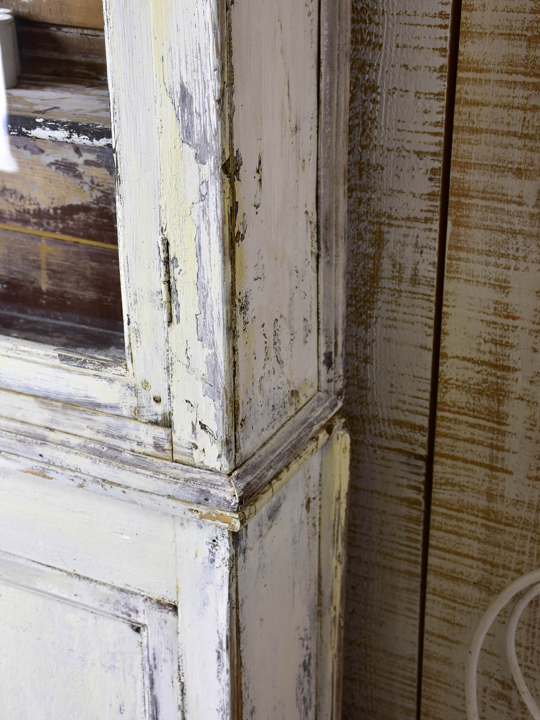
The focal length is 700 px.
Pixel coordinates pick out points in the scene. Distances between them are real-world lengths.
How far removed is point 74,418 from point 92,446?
32 millimetres

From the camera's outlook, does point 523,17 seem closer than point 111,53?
No

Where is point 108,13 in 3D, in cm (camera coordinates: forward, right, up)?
(50, -12, 25)

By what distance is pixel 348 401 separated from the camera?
2.77 ft

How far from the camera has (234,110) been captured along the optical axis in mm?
501

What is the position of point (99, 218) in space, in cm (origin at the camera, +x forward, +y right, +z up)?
(62, -15, 12)

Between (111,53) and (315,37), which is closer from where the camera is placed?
(111,53)

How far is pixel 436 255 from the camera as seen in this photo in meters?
0.74

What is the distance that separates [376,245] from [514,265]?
15 centimetres

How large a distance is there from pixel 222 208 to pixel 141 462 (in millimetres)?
230

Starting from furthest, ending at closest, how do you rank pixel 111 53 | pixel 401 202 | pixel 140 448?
pixel 401 202 > pixel 140 448 > pixel 111 53

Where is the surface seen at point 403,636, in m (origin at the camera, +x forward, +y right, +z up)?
(0.90, 0.17, -0.35)

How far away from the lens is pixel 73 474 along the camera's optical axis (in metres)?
0.63

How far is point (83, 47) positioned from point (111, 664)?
22.4 inches

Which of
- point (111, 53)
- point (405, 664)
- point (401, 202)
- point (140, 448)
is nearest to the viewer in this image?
point (111, 53)

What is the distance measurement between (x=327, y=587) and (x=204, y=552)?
0.25m

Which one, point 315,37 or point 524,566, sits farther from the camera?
point 524,566

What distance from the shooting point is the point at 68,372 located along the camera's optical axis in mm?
621

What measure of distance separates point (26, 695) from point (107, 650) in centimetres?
14

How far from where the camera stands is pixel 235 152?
1.68ft

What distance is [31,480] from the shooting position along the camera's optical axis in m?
0.67

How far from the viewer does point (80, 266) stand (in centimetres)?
65

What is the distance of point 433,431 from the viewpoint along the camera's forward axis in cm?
81
